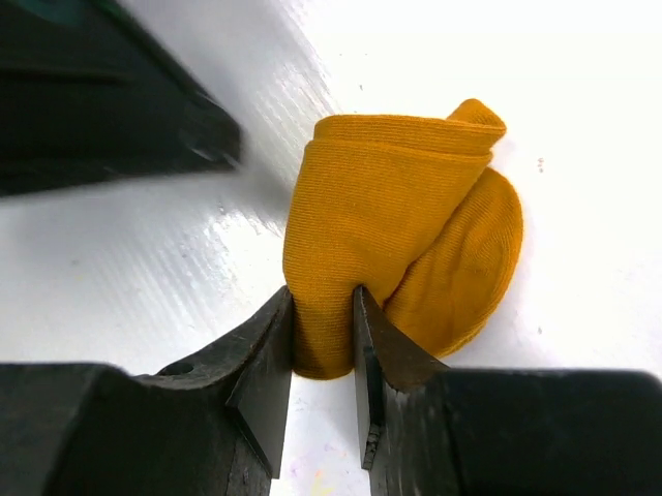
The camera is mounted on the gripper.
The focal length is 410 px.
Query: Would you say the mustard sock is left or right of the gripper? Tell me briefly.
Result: right
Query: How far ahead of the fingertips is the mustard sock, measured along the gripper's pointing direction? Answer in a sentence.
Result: That'd be 1.1 centimetres.
